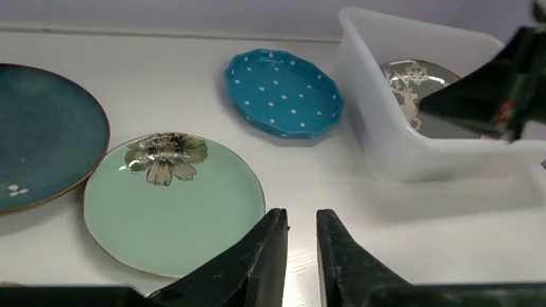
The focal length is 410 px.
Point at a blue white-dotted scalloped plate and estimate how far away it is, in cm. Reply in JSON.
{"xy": [278, 91], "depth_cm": 67.7}
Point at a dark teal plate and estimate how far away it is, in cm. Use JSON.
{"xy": [42, 130], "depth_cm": 46.7}
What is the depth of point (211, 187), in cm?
51.3
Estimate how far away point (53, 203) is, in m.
0.431
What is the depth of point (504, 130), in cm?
38.2
